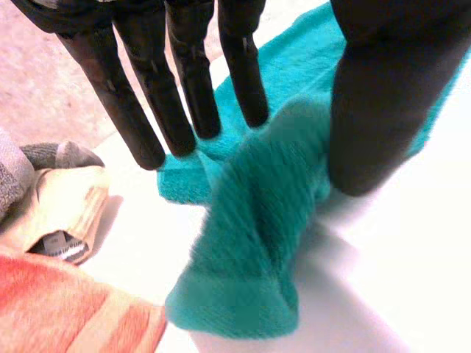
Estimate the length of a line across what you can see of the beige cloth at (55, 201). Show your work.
True size ≈ 8.5 cm
Edges: (44, 254), (63, 169)
Size in the image = √((63 - 44)² + (254 - 169)²) = 87 px
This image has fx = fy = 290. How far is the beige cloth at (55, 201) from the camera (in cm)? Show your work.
Depth = focal length · true size / size in the image = 290 · 8.5 / 87 = 28.3 cm
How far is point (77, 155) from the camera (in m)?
0.314
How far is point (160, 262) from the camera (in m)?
0.219
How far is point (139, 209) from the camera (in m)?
0.298
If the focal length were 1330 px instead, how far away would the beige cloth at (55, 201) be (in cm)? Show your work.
Depth = focal length · true size / size in the image = 1330 · 8.5 / 87 = 129.9 cm
